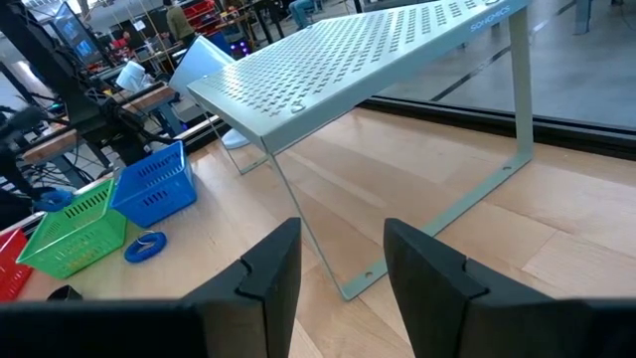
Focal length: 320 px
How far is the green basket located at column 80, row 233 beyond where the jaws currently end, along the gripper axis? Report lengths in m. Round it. approx. 0.27 meters
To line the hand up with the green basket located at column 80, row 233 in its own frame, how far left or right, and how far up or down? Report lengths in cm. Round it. left: 32 centimeters, down: 16 centimeters
